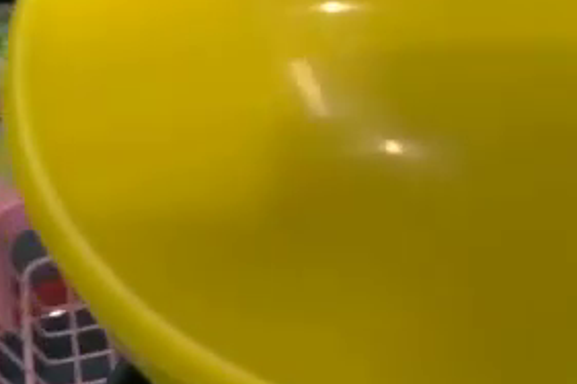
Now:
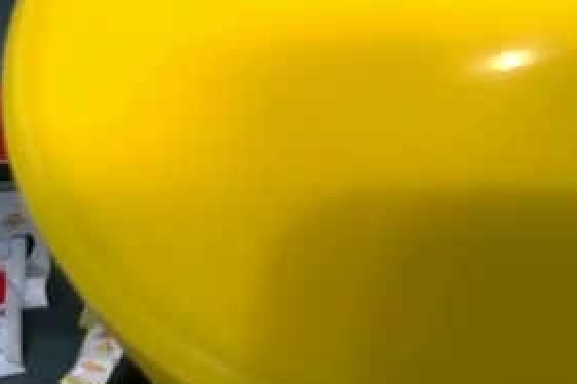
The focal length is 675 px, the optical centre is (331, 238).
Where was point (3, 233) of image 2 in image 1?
out of view
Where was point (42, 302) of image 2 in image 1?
out of view
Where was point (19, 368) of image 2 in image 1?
out of view
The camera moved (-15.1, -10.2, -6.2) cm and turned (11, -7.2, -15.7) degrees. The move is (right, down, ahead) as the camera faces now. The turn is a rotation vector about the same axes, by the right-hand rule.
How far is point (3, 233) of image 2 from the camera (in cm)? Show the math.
Match in image 1: out of view, so can't triangulate
Depth by eye: about 72.8 cm
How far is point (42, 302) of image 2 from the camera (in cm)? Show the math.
Match in image 1: out of view, so can't triangulate
Depth by eye: about 71.7 cm
